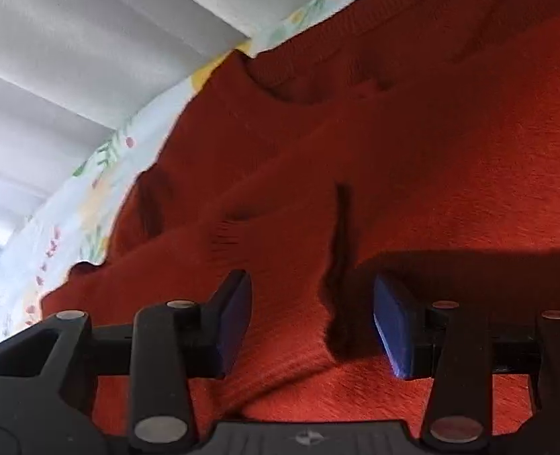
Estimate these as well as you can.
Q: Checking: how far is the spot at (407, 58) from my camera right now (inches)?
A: 7.2 in.
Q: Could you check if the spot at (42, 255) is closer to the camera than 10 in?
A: Nope.
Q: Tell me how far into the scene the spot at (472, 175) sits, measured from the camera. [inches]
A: 5.6 in.
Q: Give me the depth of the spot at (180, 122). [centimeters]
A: 30.1 cm.
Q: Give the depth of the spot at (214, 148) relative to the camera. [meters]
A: 0.268 m.
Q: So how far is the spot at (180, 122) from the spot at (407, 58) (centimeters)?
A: 16.2 cm.
